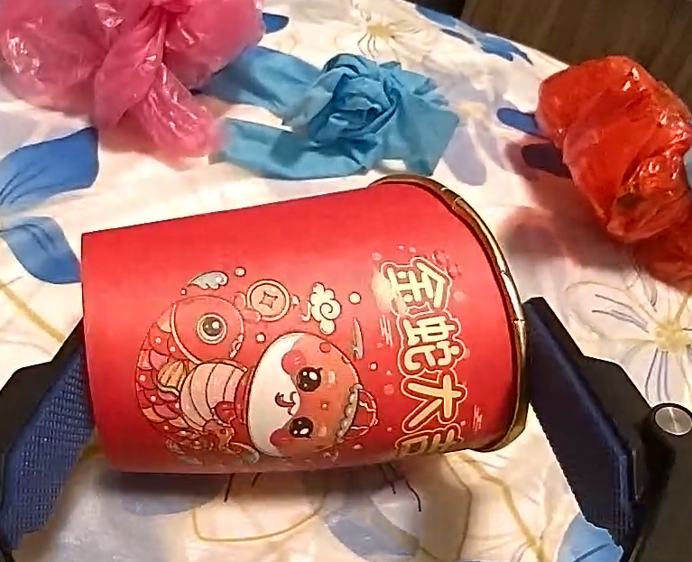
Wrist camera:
Report the depth value at pixel (237, 454). A rough figure will do. Reply in plain English. -> I'd estimate 10 cm.
Which is closer to where the photo was taken from, pixel (451, 487) or pixel (670, 396)? Reply in plain English. -> Pixel (451, 487) is nearer the lens.
Which one is closer up, pixel (658, 103) or pixel (38, 492)? Reply in plain English. -> Going with pixel (38, 492).
camera to pixel (318, 95) distance pls
A rough figure will do. Reply in plain English. -> That's 19 cm.
Next, the distance between pixel (577, 323) and pixel (451, 487). A rough figure will do. Reply in plain English. -> Around 9 cm, point to point.
